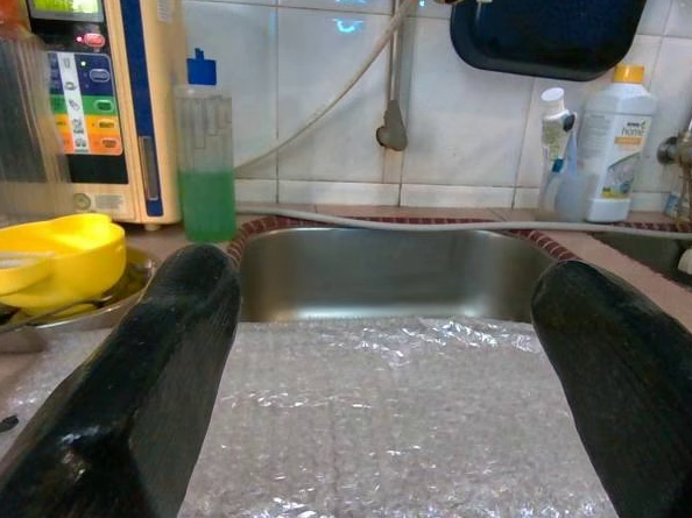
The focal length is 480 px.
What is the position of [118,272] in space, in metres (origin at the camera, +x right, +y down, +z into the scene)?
(-0.184, 0.011, 0.378)

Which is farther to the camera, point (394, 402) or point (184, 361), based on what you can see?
point (394, 402)

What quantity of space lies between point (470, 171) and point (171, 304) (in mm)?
707

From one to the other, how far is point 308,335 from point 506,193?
1.761ft

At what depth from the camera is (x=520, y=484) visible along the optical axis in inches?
8.47

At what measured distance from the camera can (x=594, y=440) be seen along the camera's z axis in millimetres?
81

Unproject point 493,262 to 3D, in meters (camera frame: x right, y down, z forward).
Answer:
(0.211, 0.005, 0.666)

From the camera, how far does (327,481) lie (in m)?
0.21

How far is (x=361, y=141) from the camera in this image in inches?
27.34

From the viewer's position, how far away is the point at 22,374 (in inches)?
11.38

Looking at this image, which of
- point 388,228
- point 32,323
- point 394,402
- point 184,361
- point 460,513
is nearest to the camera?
point 184,361

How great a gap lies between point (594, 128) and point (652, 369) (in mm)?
722

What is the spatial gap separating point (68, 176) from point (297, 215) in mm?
273

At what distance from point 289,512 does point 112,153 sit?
43.0cm

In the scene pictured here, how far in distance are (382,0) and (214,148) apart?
1.079ft

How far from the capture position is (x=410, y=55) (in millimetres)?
658

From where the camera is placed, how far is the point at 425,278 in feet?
2.25

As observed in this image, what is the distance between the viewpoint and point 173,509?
73 mm

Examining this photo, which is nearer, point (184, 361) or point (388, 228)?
point (184, 361)

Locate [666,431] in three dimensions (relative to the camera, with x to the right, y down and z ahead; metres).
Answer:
(0.044, 0.023, 0.062)

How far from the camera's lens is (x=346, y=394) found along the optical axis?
0.27 meters

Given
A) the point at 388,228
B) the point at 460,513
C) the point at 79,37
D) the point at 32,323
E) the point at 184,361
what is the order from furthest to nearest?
1. the point at 388,228
2. the point at 79,37
3. the point at 32,323
4. the point at 460,513
5. the point at 184,361

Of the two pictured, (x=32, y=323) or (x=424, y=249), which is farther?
(x=424, y=249)
